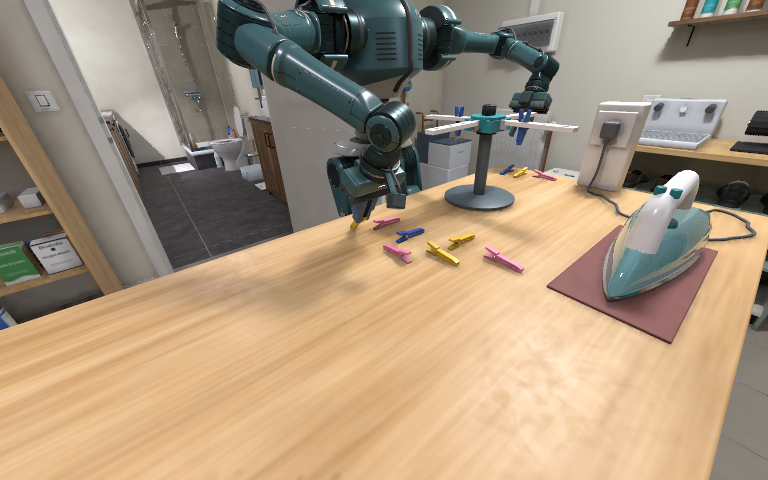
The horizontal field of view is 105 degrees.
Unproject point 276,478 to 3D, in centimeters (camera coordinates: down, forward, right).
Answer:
(20.3, 25.1, -9.2)

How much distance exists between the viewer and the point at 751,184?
5.140ft

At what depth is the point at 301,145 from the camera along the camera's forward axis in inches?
76.64

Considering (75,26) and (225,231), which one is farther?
(75,26)

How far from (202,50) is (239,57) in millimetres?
5894

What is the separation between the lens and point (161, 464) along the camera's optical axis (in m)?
0.26

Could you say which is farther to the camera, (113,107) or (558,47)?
(113,107)

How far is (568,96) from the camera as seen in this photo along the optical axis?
6.887 feet

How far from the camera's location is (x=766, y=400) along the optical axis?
1150mm

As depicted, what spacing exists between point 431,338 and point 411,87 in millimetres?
2744

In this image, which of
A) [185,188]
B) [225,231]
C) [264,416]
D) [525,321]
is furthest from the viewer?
[185,188]

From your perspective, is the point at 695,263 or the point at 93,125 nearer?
the point at 695,263

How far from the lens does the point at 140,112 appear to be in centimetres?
465.7

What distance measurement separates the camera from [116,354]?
37.5 cm

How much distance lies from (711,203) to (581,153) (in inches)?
32.71

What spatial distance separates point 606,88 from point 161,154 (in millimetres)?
6092

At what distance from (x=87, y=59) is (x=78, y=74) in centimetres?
418.3

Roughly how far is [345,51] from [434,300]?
27.73 inches

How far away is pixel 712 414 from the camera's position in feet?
0.93

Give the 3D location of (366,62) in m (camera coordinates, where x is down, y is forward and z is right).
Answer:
(-0.486, 0.806, -0.048)

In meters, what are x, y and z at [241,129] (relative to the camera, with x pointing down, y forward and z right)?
(-1.663, 4.431, -2.144)

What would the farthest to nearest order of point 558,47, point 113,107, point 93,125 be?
point 113,107, point 558,47, point 93,125

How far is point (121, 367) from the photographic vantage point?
35.7 centimetres
